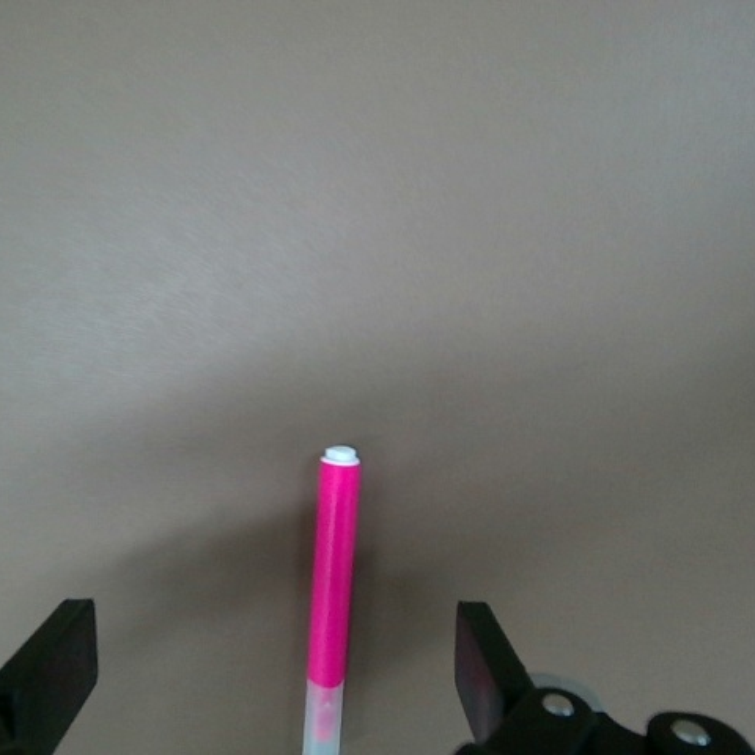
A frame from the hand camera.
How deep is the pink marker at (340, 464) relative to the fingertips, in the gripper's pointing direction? 6.7 centimetres
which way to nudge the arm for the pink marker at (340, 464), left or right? right
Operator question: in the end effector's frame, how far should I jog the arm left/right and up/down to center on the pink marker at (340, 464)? right 1.9 centimetres; up 2.6 centimetres
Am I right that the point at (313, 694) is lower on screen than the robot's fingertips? yes
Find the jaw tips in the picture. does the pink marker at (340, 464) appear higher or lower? higher
